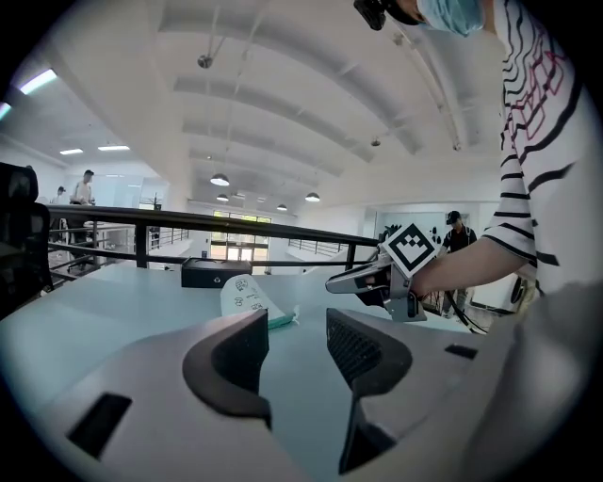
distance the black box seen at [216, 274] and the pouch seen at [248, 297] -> Close to 19.5cm.
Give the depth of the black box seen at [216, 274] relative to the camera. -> I'd estimate 44.7cm.
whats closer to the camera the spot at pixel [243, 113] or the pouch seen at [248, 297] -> The pouch seen at [248, 297] is nearer.
